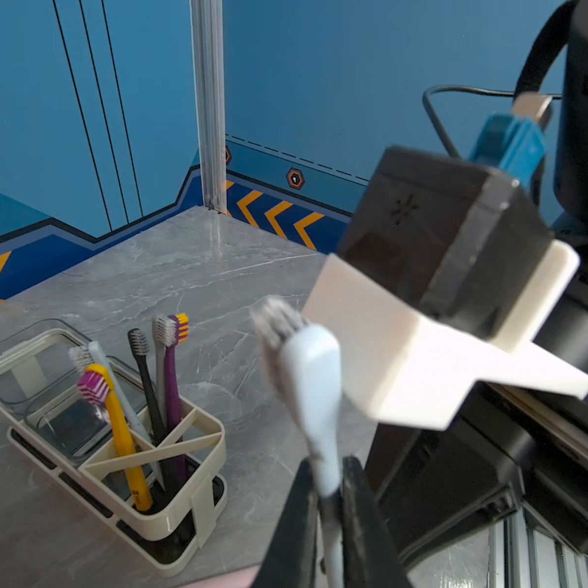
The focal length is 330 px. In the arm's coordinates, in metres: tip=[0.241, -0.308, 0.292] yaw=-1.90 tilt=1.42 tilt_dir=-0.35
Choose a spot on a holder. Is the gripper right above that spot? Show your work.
Holder: pixel (205, 502)
Spot straight below the gripper: (332, 474)
Gap right in the image ≈ -0.071 m
Gap up in the image ≈ 0.077 m (measured parallel to the ground, though from here the point appears below the landing spot)
Image right, in the arm's axes = (cos(yaw), sin(yaw)) = (cos(-1.90), sin(-1.90)) = (-0.323, -0.946)
Image up, in the arm's axes = (-sin(yaw), cos(yaw)) = (0.946, -0.323)
Move = gap right × image right + gap up × image up = -0.071 × (-0.323, -0.946) + 0.077 × (0.946, -0.323) = (0.096, 0.042) m
Goal = tip + move = (0.241, -0.308) + (0.096, 0.042) = (0.337, -0.266) m
Distance to move = √(0.096² + 0.042²) = 0.105 m
Lined up (within 0.02 m)? 0.105 ≥ 0.02, so no
